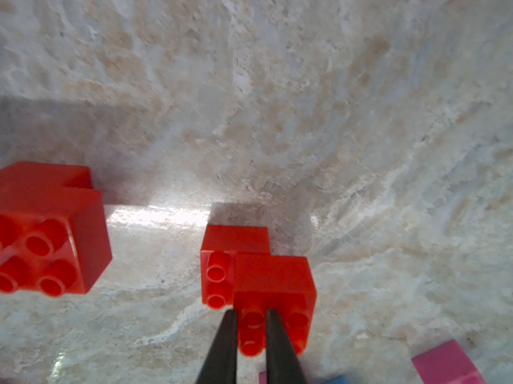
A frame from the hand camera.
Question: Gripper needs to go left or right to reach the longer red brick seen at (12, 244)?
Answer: From the hand's current position, the longer red brick seen at (12, 244) is to the left.

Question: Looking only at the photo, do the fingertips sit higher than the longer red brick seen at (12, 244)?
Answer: No.

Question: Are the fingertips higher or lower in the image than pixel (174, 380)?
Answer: In the image, the fingertips appear higher than pixel (174, 380).

